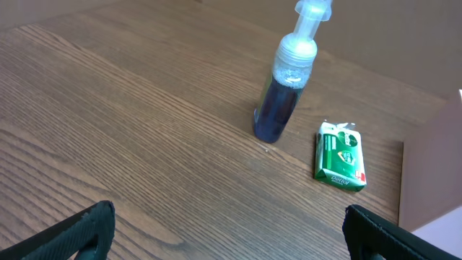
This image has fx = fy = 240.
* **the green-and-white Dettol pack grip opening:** 5.7 centimeters.
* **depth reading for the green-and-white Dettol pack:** 27.0 centimeters.
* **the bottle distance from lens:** 24.4 centimeters.
